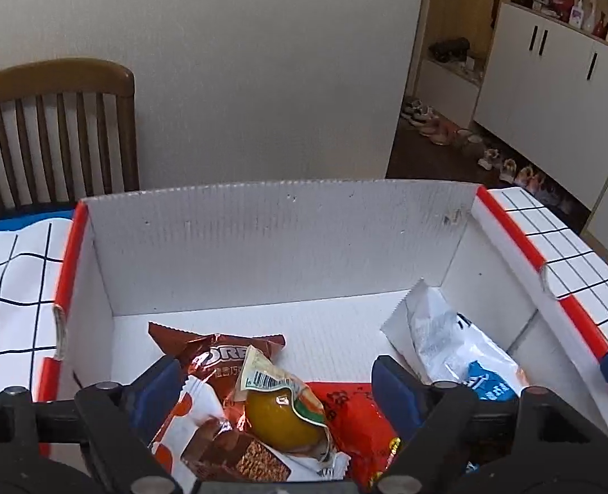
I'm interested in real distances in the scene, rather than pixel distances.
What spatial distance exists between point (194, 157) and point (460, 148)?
180.1 centimetres

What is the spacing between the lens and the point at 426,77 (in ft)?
8.633

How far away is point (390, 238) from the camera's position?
0.972ft

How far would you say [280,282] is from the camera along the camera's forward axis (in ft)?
0.981

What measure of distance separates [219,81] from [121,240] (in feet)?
2.617

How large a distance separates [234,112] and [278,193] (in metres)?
0.821

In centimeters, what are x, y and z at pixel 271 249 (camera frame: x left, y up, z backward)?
(2.1, -0.1, -27.7)

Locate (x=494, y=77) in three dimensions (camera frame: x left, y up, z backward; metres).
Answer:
(-1.096, 0.964, -2.084)

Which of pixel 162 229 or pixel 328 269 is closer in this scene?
pixel 162 229

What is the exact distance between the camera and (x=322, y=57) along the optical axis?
0.991 metres

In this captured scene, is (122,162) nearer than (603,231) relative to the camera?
Yes

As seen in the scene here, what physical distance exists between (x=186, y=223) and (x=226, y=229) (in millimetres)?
25

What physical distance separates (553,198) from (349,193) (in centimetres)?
217.7

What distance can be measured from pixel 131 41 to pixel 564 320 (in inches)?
36.39

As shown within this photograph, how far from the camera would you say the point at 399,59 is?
1071mm

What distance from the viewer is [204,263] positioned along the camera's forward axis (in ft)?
0.888

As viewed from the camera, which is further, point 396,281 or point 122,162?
point 122,162

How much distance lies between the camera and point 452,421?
81mm

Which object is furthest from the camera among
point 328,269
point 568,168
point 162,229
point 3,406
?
point 568,168

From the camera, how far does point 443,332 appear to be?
24.8 cm

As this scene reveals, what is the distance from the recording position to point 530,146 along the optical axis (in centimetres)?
198.2

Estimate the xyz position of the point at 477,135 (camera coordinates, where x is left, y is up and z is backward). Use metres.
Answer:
(-1.052, 0.678, -2.331)

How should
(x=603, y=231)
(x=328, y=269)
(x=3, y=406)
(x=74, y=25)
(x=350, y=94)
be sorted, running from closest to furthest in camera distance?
1. (x=3, y=406)
2. (x=328, y=269)
3. (x=74, y=25)
4. (x=350, y=94)
5. (x=603, y=231)
